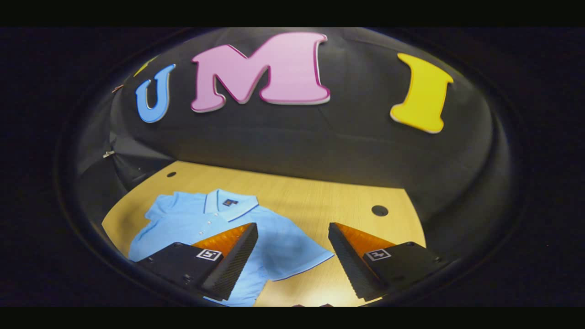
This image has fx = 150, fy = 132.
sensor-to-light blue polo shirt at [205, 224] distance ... 32.6 centimeters
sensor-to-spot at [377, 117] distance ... 33.9 centimeters
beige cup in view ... nope
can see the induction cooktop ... nope
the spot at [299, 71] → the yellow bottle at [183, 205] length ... yellow bottle not visible
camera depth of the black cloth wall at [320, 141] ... 44.1 centimeters
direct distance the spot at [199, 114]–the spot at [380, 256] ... 59.4 centimeters
